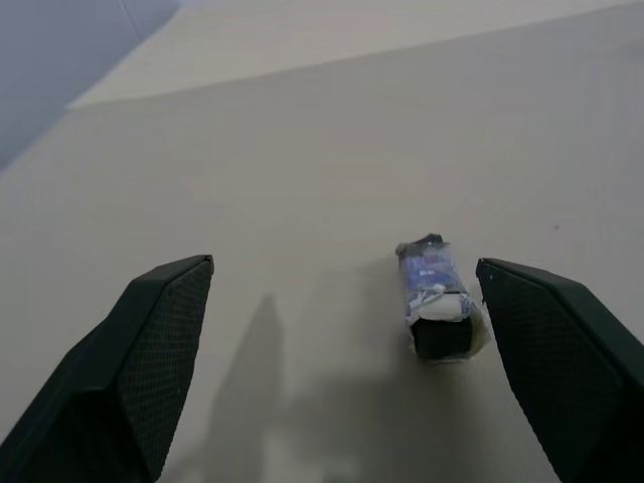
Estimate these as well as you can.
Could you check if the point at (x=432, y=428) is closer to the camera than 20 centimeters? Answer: yep
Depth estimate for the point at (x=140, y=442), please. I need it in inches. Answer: 2.5 inches
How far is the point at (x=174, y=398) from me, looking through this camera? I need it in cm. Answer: 7.7 centimeters
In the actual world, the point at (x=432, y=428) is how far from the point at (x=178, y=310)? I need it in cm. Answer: 6.8 centimeters
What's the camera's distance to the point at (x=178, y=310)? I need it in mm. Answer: 79 millimeters
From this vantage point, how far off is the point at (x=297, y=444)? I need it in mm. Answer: 104 millimeters
